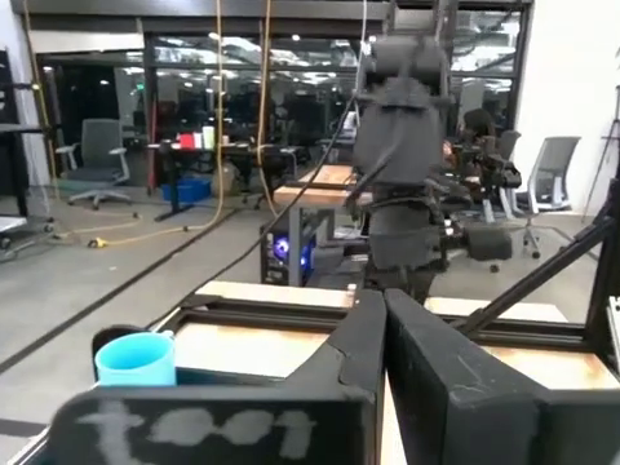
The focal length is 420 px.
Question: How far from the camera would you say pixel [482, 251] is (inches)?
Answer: The depth is 15.0 in.

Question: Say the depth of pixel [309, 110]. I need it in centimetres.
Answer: Close to 435.1 cm.

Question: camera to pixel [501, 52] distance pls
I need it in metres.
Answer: Around 3.785 m.

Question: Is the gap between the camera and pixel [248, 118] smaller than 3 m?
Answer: No.

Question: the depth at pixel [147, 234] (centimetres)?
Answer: 405.6 cm, roughly.

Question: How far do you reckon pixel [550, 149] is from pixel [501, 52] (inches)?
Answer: Approximately 53.0 in.

